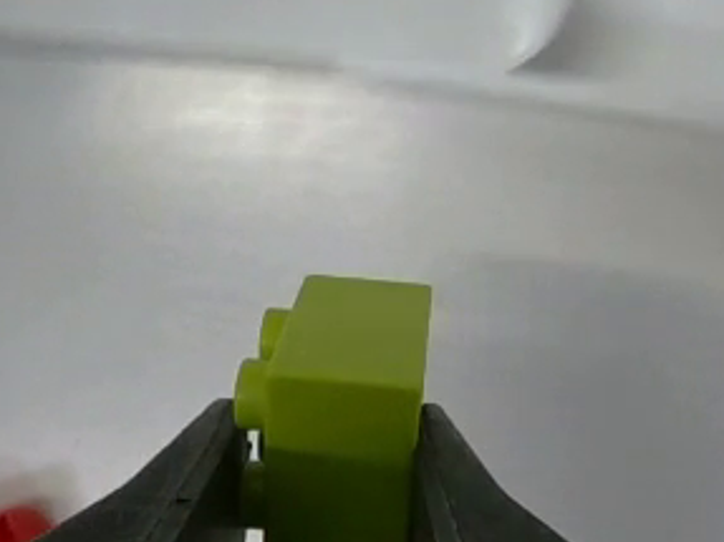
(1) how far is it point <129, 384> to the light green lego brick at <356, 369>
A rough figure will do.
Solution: 6 in.
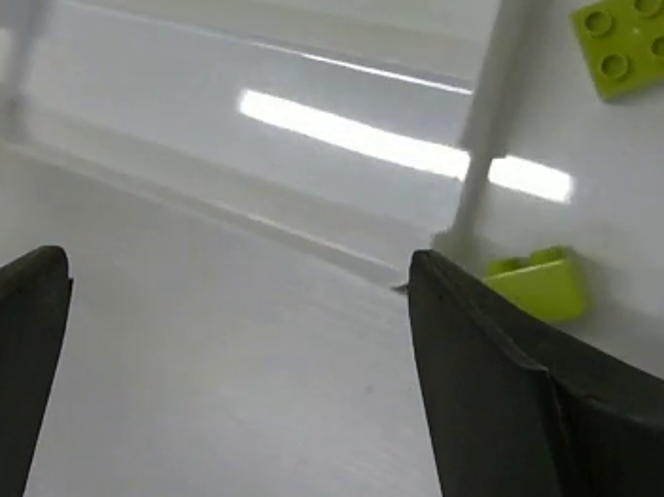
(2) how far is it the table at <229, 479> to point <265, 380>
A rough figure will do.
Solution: 2 in.
